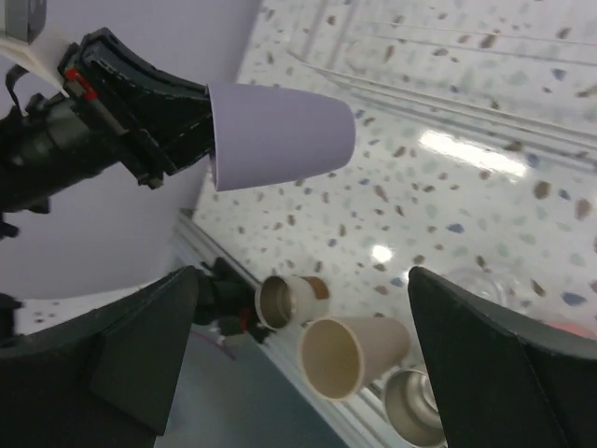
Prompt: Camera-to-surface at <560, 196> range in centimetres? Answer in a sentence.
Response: The image puts the surface at <560, 196> at a depth of 36.9 cm.

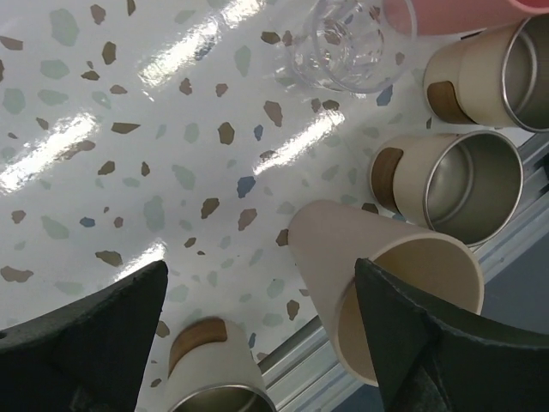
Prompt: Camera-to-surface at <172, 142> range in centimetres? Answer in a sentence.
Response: The image puts the surface at <172, 142> at a depth of 24.0 cm.

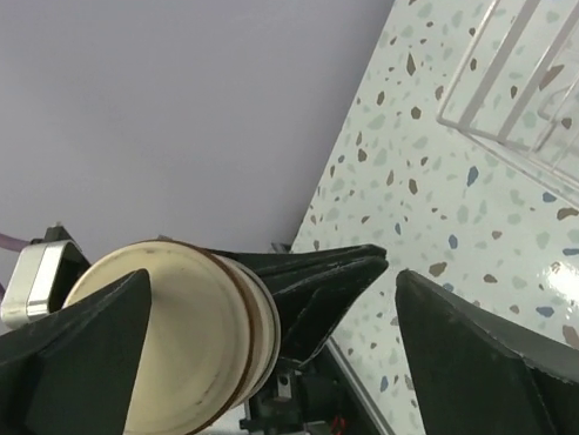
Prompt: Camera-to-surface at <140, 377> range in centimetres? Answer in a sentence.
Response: The image puts the surface at <140, 377> at a depth of 15.6 cm.

